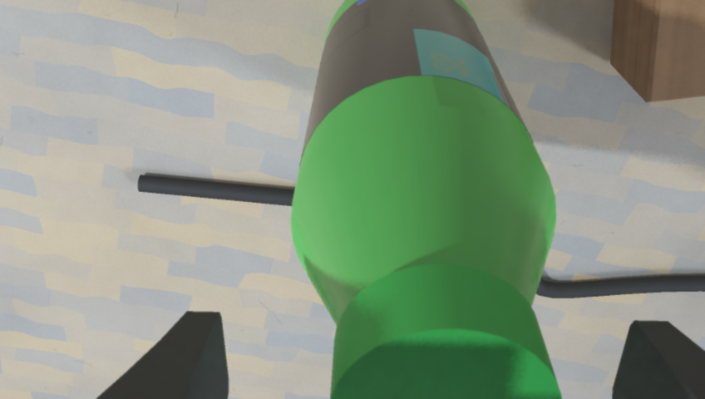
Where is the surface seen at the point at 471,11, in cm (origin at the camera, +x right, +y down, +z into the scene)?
(3.7, -5.8, 20.4)

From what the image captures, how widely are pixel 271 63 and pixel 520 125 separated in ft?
0.367

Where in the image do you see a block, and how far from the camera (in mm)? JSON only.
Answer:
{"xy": [660, 47], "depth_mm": 174}

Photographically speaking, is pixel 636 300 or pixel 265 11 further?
pixel 636 300

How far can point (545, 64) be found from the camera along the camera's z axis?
8.35 inches

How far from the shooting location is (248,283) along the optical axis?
260mm

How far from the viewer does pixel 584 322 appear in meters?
0.266

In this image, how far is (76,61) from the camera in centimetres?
21.6

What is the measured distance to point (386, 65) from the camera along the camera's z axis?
13.2 cm

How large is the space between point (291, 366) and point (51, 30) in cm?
16.0

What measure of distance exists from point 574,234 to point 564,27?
0.258 ft

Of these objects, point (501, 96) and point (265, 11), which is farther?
point (265, 11)

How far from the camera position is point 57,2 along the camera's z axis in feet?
0.676

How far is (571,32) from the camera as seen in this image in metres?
0.207

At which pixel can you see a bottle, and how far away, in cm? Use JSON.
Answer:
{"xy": [423, 210], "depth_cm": 9.8}

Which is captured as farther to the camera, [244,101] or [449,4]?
[244,101]

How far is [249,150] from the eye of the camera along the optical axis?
0.231 metres

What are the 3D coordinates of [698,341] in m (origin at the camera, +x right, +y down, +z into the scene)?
(0.141, 0.058, 0.270)

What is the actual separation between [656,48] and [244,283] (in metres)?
0.166
